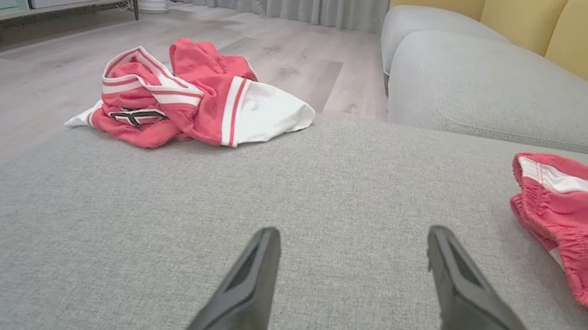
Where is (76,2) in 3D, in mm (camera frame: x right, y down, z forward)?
(-1174, -882, 2329)

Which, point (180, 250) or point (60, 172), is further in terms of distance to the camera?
point (60, 172)

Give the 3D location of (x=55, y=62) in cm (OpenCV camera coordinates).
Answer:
(-107.1, -46.0, 191.9)

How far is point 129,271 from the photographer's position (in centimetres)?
23.7

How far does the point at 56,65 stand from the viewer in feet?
6.11

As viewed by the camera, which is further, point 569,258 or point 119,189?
point 119,189

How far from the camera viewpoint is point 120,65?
48.8 cm

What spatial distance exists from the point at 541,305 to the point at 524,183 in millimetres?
88

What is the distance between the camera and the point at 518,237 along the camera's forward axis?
263 millimetres

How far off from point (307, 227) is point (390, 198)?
0.08 metres

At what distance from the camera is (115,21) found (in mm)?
2846

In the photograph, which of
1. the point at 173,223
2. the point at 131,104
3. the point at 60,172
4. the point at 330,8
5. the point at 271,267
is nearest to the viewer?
the point at 271,267

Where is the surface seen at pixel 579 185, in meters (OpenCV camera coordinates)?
(0.206, 0.013, 0.243)

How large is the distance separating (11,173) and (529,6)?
6.810 feet

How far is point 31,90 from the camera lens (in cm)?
158.7

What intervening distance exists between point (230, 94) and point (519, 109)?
1.815ft

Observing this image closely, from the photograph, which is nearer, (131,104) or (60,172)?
(60,172)

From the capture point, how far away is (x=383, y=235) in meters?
0.26

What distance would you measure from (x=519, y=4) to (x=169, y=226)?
2186 millimetres

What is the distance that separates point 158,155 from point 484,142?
376 mm

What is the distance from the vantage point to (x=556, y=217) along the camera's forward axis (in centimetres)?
23.5

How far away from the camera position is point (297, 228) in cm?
27.0

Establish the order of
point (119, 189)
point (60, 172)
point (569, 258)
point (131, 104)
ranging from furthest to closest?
point (131, 104) > point (60, 172) > point (119, 189) > point (569, 258)
